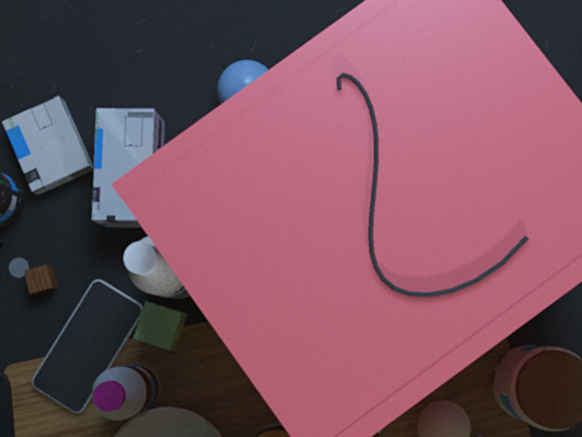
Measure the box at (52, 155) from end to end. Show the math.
True size ≈ 9.2 cm
Edges: (31, 108), (64, 182)
Size in pixels = √((64 − 31)² + (182 − 108)²) = 81 px
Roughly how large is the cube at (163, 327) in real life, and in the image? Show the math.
True size ≈ 4.9 cm
Edges: (139, 319), (180, 333)
Size in pixels = √((180 − 139)² + (333 − 319)²) = 43 px
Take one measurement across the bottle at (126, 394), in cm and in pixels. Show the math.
True size ≈ 5.2 cm
Edges: (120, 366), (132, 416)
Size in pixels = √((132 − 120)² + (416 − 366)²) = 51 px
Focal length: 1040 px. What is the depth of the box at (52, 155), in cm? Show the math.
Distance = focal length × true size ÷ size in pixels = 1040 × 9.2 ÷ 81 = 118.1 cm
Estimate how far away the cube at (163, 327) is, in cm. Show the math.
Distance = focal length × true size ÷ size in pixels = 1040 × 4.9 ÷ 43 = 118.5 cm
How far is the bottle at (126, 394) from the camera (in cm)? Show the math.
Distance = focal length × true size ÷ size in pixels = 1040 × 5.2 ÷ 51 = 106.0 cm
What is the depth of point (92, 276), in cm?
119.1
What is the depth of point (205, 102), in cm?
120.8
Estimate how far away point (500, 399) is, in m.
1.11
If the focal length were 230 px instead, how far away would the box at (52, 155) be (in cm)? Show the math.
Distance = focal length × true size ÷ size in pixels = 230 × 9.2 ÷ 81 = 26.1 cm
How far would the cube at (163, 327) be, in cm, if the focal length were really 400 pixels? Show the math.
Distance = focal length × true size ÷ size in pixels = 400 × 4.9 ÷ 43 = 45.6 cm
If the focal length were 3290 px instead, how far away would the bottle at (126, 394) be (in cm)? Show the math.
Distance = focal length × true size ÷ size in pixels = 3290 × 5.2 ÷ 51 = 335.5 cm
